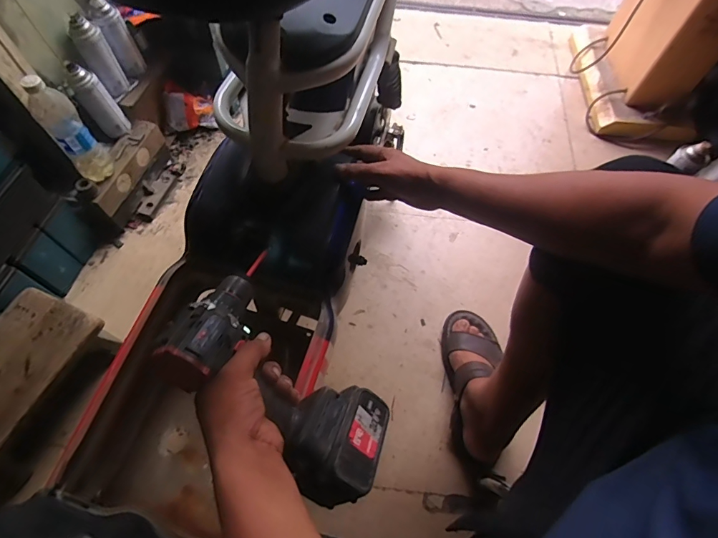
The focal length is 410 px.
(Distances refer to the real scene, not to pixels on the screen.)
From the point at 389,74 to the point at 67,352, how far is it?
69.5 centimetres

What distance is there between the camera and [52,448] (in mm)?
750

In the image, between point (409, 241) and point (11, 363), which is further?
point (409, 241)

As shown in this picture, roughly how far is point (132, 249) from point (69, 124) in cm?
28.5

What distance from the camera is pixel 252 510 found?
30.6 cm

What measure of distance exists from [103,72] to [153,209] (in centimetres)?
30.6

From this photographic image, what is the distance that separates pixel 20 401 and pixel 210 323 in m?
0.495

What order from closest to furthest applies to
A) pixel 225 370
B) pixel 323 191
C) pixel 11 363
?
pixel 225 370 < pixel 323 191 < pixel 11 363

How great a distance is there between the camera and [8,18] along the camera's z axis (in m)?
0.709

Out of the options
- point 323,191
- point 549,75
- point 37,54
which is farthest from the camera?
point 549,75

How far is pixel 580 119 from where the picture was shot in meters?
1.222

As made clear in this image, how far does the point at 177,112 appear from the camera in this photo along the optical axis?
3.505 feet

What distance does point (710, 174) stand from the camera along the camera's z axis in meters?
1.027

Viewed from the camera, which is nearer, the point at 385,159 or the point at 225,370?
the point at 225,370

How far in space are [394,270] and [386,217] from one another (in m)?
0.150

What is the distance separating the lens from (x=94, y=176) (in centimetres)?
87.3

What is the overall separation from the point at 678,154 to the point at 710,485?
3.168ft

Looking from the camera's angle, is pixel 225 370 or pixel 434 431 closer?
pixel 225 370

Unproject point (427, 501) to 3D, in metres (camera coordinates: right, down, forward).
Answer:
(0.120, 0.411, 0.716)

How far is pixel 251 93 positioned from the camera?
436 millimetres

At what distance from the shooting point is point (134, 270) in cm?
91.4

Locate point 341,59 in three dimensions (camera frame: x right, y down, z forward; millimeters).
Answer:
(-19, -222, 432)

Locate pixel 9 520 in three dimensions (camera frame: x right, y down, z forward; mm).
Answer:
(-331, 239, 385)
